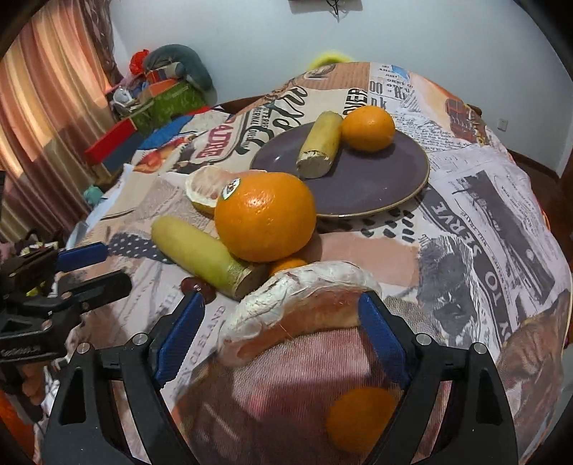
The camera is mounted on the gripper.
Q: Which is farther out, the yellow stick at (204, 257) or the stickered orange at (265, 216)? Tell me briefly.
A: The yellow stick is further away.
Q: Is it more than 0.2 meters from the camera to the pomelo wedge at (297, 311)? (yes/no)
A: no
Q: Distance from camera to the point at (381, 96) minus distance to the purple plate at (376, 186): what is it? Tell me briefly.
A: 0.168 meters behind.
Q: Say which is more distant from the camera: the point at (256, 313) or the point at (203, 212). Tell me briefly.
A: The point at (203, 212), it's more distant.
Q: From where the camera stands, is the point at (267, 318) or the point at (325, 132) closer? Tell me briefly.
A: Pretty sure it's the point at (267, 318).
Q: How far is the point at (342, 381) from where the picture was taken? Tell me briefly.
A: 0.103 meters or so.
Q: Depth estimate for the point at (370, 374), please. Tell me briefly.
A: It's 0.102 meters away.
